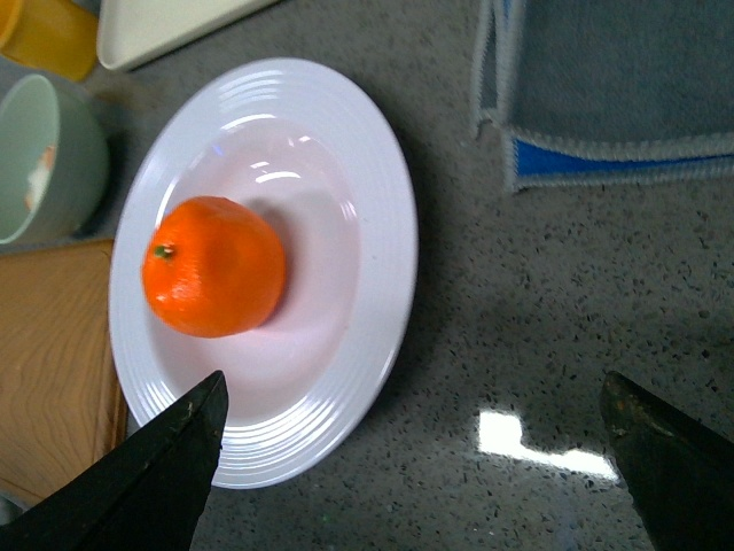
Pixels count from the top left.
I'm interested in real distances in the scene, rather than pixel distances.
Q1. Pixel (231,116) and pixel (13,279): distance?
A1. 31.9 cm.

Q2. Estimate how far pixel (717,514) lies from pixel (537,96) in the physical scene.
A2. 15.2 cm.

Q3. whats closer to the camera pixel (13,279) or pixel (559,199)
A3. Pixel (559,199).

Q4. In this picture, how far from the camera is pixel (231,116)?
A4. 26.4 cm.

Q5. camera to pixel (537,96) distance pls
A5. 17.8 cm.

